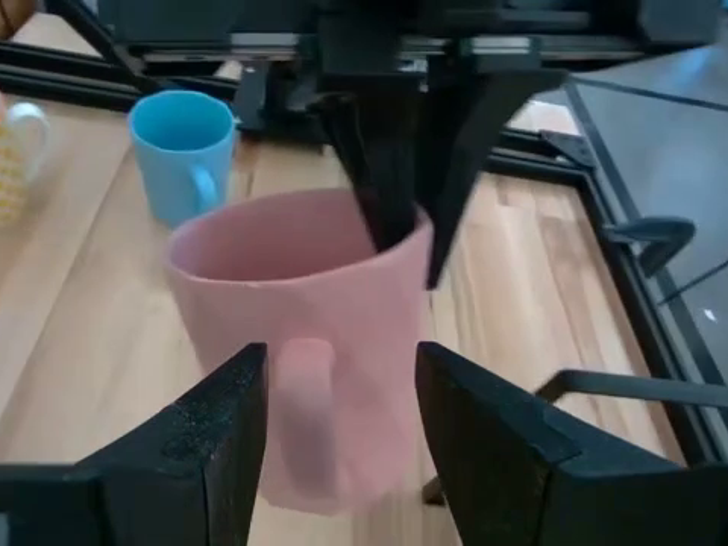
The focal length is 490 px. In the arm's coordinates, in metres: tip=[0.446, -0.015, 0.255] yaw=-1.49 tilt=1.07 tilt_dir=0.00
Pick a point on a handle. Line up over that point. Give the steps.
Handle: at (299, 399)
Where the gripper would land: (340, 379)
Offset right in the picture ≈ -0.011 m
Offset up in the picture ≈ -0.006 m
Picture right, in the arm's axes = (cos(yaw), sin(yaw)) = (cos(-1.49), sin(-1.49)) = (0.081, -0.997)
Picture up, in the arm's axes = (-sin(yaw), cos(yaw)) = (0.997, 0.081)
Move = offset right × picture right + offset up × picture up = -0.011 × (0.081, -0.997) + (-0.006) × (0.997, 0.081) = (-0.007, 0.010) m
Goal = tip + move = (0.446, -0.015) + (-0.007, 0.010) = (0.439, -0.005) m
Distance to move = √((-0.007)² + 0.010²) = 0.012 m
Lined up before moving (within 0.02 m)? 0.012 < 0.02, so yes
